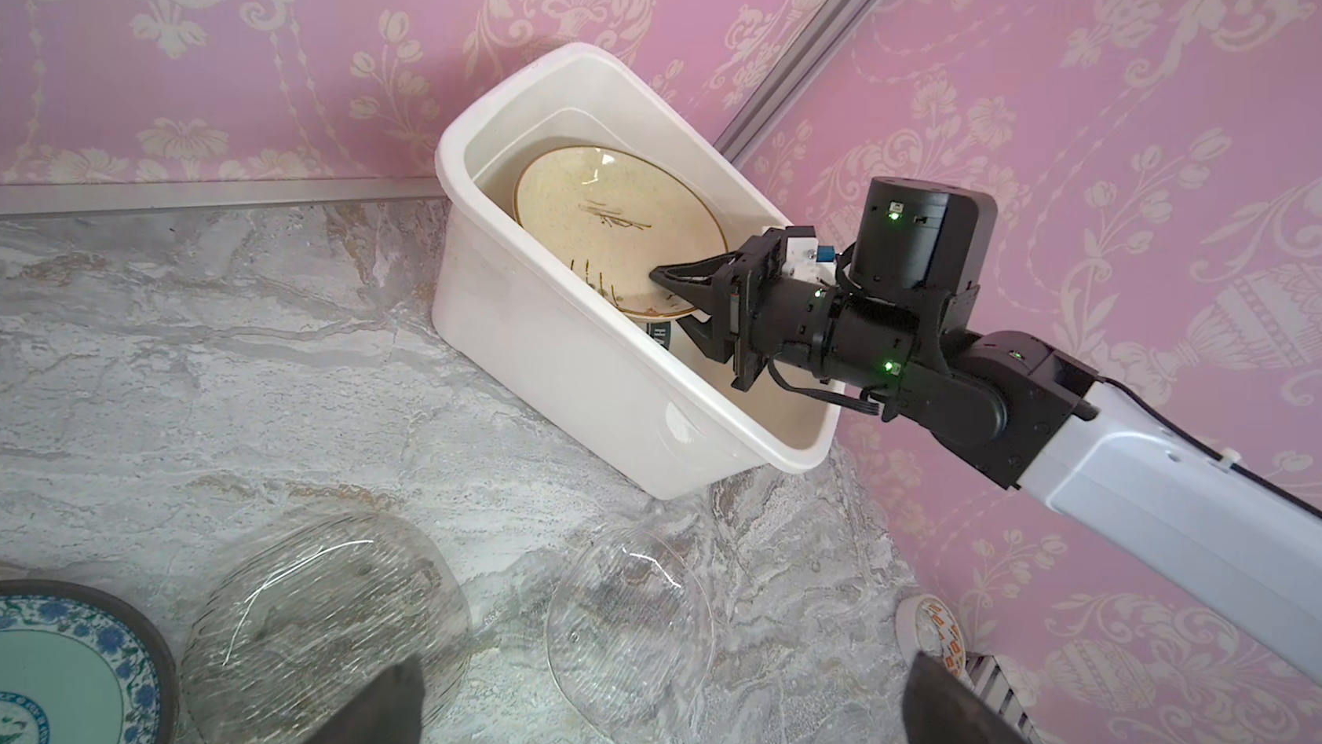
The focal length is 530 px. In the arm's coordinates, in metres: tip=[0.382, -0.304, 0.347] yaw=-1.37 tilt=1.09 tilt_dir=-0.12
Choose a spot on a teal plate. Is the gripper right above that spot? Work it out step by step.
Teal plate: at (43, 666)
Where the gripper would land: (381, 715)
Error right in the picture: about -0.164 m
Error up in the picture: about 0.021 m
Picture right, in the arm's axes = (cos(yaw), sin(yaw)) = (cos(-1.37), sin(-1.37)) = (0.199, -0.980)
Picture up, in the arm's axes = (-sin(yaw), cos(yaw)) = (0.980, 0.199)
Move = error right * picture right + error up * picture up = -0.164 * (0.199, -0.980) + 0.021 * (0.980, 0.199) = (-0.012, 0.165) m
Target = tip + move = (0.382, -0.304) + (-0.012, 0.165) = (0.370, -0.139) m
Distance to move = sqrt((-0.012)^2 + 0.165^2) = 0.165 m
Lined up (within 0.02 m)? 0.165 >= 0.02, so no
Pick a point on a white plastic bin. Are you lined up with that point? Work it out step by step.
White plastic bin: at (650, 404)
Where the gripper would land: (381, 715)
Error right in the picture: about 0.120 m
Error up in the picture: about 0.184 m
Picture right, in the arm's axes = (cos(yaw), sin(yaw)) = (cos(-1.37), sin(-1.37)) = (0.199, -0.980)
Picture up, in the arm's axes = (-sin(yaw), cos(yaw)) = (0.980, 0.199)
Move = error right * picture right + error up * picture up = 0.120 * (0.199, -0.980) + 0.184 * (0.980, 0.199) = (0.204, -0.081) m
Target = tip + move = (0.382, -0.304) + (0.204, -0.081) = (0.586, -0.385) m
Distance to move = sqrt(0.204^2 + (-0.081)^2) = 0.219 m
Lined up (within 0.02 m)? 0.219 >= 0.02, so no
